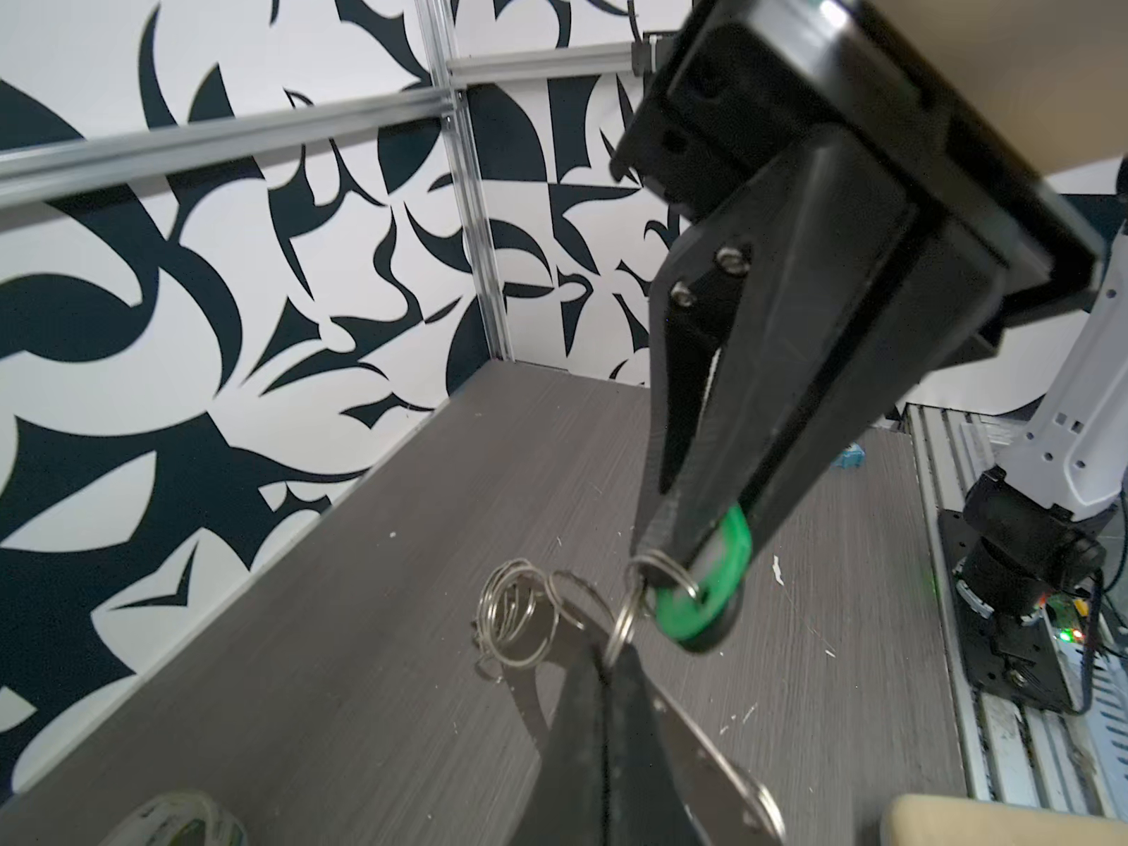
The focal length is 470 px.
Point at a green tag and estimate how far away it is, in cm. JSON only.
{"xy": [725, 553], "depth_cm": 7.9}
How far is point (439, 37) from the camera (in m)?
0.691
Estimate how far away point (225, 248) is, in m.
0.505
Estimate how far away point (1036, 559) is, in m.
0.385
